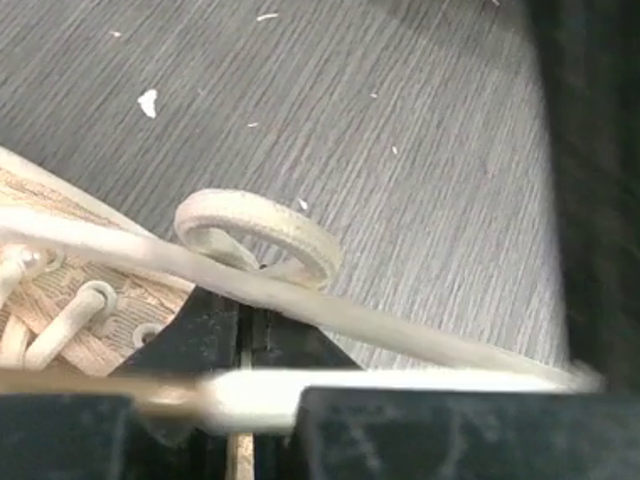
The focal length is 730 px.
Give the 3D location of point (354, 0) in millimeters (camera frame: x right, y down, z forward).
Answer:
(14, -99, 298)

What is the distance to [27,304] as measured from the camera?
0.503 feet

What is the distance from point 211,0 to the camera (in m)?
0.262

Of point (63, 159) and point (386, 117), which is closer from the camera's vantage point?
point (63, 159)

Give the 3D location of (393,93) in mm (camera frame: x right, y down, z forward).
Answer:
(29, -59, 291)

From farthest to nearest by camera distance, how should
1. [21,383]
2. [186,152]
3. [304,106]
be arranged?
[304,106], [186,152], [21,383]

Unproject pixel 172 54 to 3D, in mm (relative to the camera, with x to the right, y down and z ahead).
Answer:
(-51, -65, 247)

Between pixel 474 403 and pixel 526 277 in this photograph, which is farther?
pixel 526 277

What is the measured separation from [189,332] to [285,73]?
180mm

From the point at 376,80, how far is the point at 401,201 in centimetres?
5.2

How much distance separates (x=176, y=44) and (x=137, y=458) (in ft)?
0.744

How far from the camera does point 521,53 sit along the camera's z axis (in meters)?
0.338

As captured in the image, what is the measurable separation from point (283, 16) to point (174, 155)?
0.263 feet

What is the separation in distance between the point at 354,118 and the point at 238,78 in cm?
4.8

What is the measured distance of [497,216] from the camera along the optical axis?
0.971 feet

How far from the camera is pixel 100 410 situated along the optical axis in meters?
0.035

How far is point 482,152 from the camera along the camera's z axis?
304 mm

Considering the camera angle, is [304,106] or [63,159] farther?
[304,106]

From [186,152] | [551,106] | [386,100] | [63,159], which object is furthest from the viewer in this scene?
[386,100]

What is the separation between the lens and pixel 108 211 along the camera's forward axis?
0.578ft

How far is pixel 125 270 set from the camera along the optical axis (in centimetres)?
16.1

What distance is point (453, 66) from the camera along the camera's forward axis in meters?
0.313

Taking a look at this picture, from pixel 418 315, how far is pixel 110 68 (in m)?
0.136
